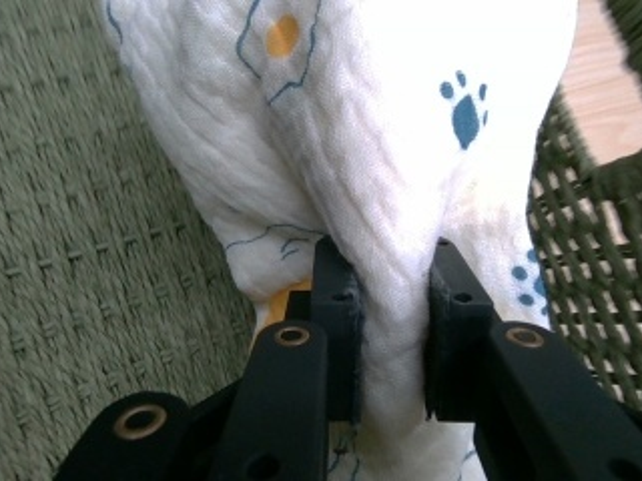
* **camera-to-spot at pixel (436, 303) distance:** 8.2 cm
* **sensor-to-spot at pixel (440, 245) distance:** 9.7 cm
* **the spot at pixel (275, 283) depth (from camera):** 11.6 cm
